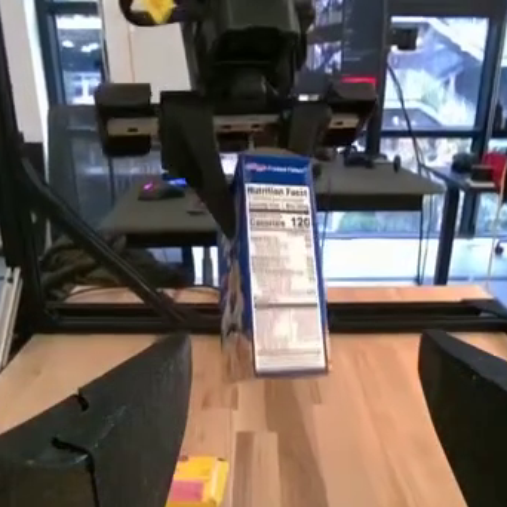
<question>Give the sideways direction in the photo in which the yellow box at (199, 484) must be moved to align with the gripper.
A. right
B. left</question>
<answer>A</answer>
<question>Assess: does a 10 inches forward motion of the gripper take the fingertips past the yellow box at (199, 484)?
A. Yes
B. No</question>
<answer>A</answer>
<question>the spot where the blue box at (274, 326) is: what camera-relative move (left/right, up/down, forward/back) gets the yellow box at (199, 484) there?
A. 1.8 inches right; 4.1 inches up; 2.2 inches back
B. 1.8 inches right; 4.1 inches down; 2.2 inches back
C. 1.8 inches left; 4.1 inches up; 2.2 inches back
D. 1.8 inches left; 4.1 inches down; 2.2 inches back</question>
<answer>A</answer>
